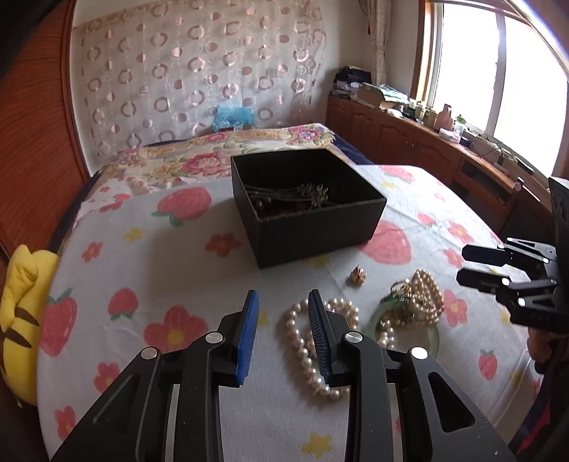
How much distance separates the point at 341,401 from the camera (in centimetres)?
11.6

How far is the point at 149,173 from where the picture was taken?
2.891ft

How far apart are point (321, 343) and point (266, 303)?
0.10 meters

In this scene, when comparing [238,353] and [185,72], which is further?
[185,72]

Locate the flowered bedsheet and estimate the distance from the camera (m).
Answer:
(171, 249), 0.206 m

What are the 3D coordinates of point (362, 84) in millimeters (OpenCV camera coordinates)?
(664, -1325, 1406)

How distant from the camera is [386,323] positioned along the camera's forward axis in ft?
0.52

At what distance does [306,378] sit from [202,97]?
2.08m

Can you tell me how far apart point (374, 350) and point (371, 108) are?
1.89 meters

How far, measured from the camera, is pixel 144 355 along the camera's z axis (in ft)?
0.20

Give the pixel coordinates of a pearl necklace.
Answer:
(309, 341)

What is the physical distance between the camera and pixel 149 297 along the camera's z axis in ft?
0.54

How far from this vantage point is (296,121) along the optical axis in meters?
1.95

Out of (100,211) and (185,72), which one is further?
(185,72)

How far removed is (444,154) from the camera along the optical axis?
3.265 ft

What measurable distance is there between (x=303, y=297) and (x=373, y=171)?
295 mm

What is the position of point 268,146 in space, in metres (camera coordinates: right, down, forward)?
(-0.087, -0.526, 1.131)

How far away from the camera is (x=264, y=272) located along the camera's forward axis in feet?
0.63

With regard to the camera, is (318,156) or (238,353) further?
(318,156)
